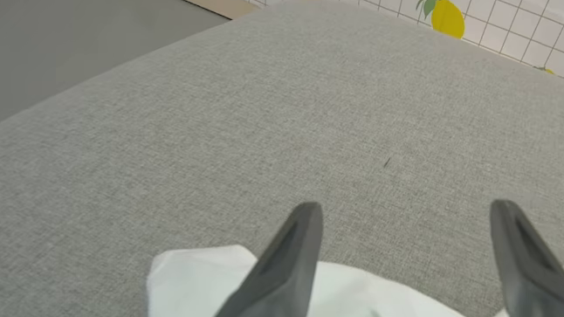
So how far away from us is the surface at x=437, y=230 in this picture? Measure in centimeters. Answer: 20.3
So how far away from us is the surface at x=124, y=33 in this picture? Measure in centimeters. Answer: 110.6
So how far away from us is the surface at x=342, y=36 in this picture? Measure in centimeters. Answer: 38.2
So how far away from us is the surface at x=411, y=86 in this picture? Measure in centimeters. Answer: 31.5
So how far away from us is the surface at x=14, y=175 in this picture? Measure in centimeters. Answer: 24.2
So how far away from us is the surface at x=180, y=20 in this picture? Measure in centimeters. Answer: 117.3
